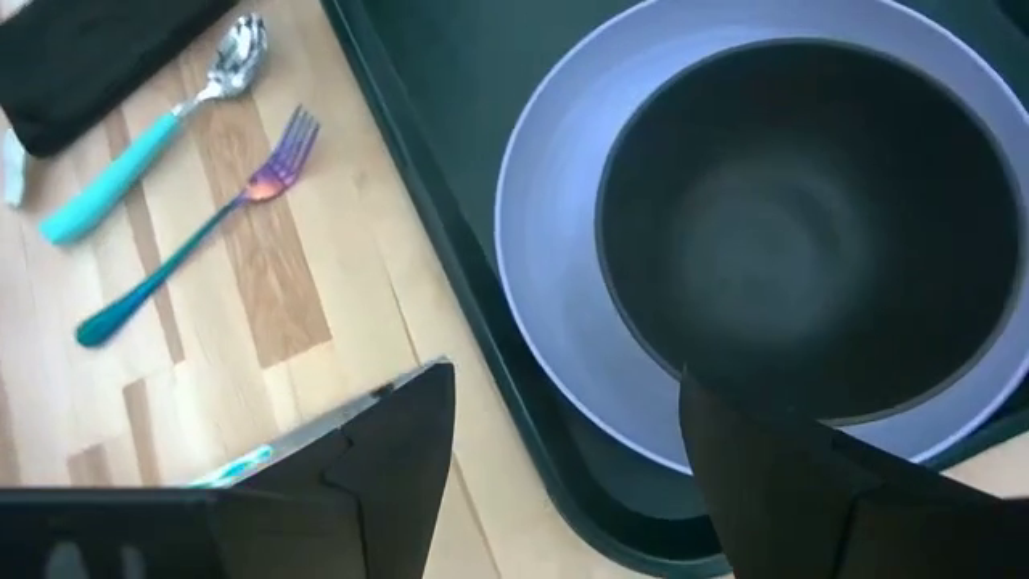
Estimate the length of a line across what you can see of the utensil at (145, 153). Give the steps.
Real size ≈ 18.9 cm
Edges: (59, 243), (264, 30)
Size in pixels = √((264 − 59)² + (243 − 30)²) = 296 px
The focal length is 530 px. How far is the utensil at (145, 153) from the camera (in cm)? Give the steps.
Distance = focal length × real size ÷ size in pixels = 530 × 18.9 ÷ 296 = 33.8 cm
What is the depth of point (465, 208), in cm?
30.5
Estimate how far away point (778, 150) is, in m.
0.246
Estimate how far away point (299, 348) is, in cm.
30.3
